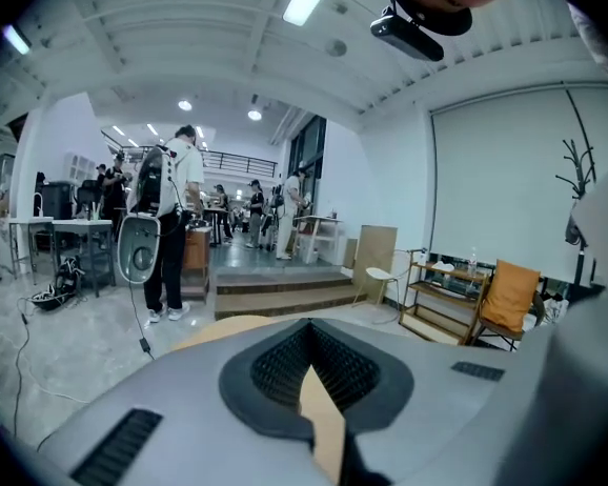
(1) Tell which is farther away: pixel (359, 219) or pixel (294, 294).
Solution: Pixel (359, 219) is the farther one.
(2) Guess how far pixel (392, 256) is from the lens.
Solution: Roughly 183 centimeters.
(3) Taking 300 centimeters as the threshold, is pixel (384, 222) beyond it from the camera?
Solution: No
(4) Of pixel (344, 116) and pixel (330, 157), is the latter farther from the camera?
Solution: Yes
(5) What is the distance between the camera and pixel (272, 258)?
Solution: Its depth is about 265 centimeters.
(6) I want to know how far pixel (392, 256) is from pixel (330, 157).
Solution: It's about 247 centimeters.
(7) Please give distance of pixel (272, 258) from pixel (384, 222).
Solution: Around 181 centimeters.
